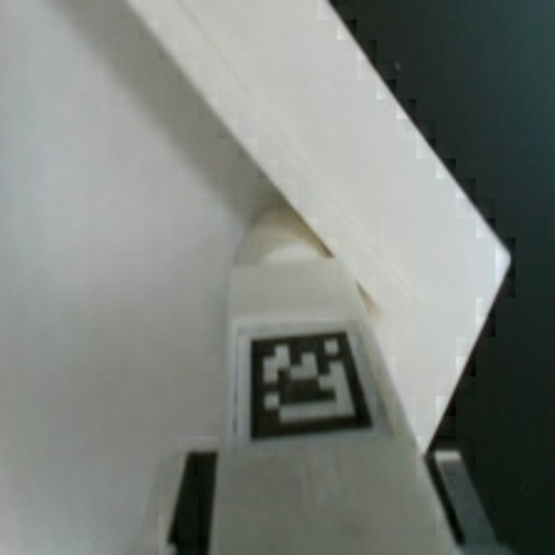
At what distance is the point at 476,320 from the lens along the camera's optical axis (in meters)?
0.117

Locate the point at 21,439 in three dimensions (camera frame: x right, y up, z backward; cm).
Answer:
(-9.2, -3.3, -13.8)

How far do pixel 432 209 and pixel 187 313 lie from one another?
8.1cm

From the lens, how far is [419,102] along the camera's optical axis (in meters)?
0.130

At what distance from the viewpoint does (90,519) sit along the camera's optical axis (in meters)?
0.146

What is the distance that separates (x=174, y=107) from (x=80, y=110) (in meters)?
0.028

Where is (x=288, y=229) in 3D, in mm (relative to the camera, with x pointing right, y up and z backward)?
(2, 7, -117)

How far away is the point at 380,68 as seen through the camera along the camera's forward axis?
0.127 metres

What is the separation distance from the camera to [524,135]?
0.135 m

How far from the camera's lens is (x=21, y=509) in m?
0.143

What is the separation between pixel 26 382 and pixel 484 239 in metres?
0.150

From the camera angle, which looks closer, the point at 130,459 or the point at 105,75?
the point at 105,75

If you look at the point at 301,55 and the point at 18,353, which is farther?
the point at 18,353

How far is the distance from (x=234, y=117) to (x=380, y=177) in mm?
41

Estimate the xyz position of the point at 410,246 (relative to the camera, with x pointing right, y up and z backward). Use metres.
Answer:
(0.037, 0.004, -0.112)

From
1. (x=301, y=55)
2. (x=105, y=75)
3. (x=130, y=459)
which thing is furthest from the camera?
(x=130, y=459)

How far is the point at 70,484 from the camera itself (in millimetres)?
143

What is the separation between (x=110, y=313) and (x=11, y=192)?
0.036 meters

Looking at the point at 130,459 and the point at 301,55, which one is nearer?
the point at 301,55

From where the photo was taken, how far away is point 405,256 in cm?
11.2

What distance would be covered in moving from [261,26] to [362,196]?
0.122 ft

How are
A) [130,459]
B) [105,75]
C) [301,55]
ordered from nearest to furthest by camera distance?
[301,55] < [105,75] < [130,459]

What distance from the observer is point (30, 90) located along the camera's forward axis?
4.65 inches
